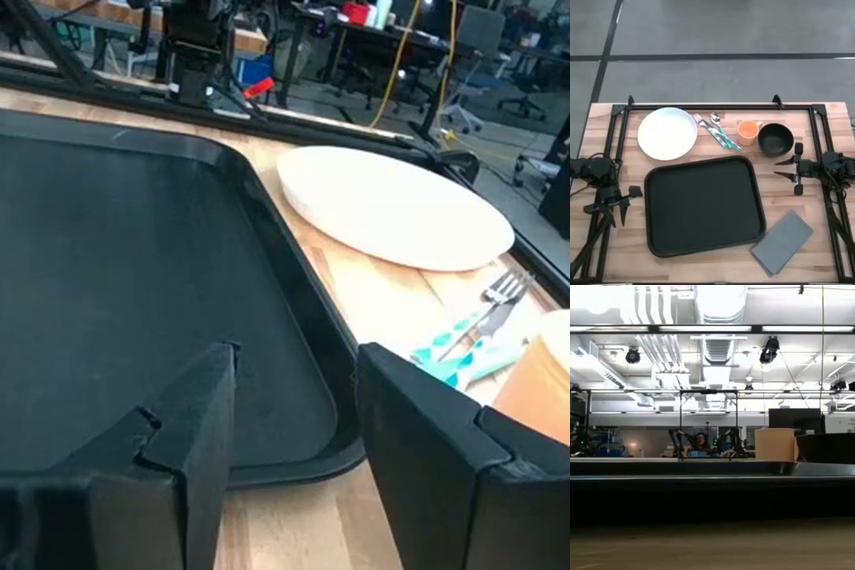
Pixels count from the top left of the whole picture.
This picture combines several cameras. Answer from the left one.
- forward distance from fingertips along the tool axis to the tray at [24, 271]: 22.4 cm
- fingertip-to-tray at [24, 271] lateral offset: 16.4 cm left
